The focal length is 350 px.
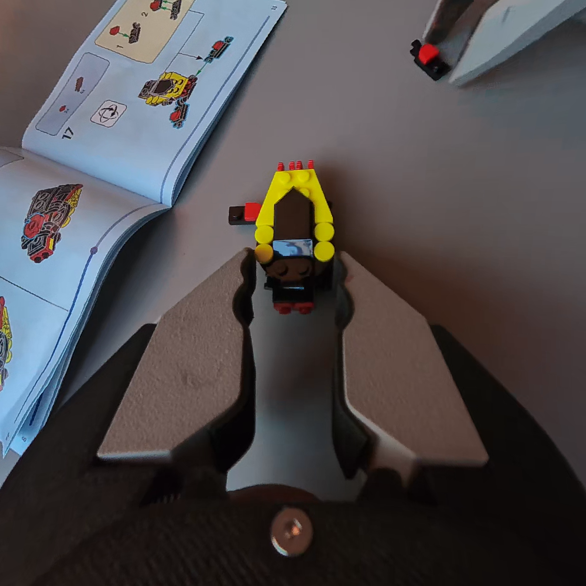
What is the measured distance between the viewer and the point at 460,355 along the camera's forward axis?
0.275 feet

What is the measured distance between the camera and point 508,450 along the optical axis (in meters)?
0.064

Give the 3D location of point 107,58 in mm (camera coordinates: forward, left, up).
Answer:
(202, 107, 136)

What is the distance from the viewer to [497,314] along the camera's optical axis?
5.52 inches

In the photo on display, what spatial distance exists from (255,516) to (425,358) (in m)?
0.051

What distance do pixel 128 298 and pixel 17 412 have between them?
0.215 ft

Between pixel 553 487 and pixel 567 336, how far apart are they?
0.325 feet

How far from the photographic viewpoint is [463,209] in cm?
15.2

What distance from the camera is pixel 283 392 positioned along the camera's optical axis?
0.147 meters

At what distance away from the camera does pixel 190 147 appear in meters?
0.173

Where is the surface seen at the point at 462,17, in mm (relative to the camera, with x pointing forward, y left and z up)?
(174, -86, 139)

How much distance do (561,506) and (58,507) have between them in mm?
80

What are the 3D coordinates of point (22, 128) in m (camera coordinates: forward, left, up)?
(0.203, 0.156, 0.095)

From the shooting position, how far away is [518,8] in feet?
0.419

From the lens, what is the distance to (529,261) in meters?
0.143

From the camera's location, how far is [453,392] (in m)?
0.075
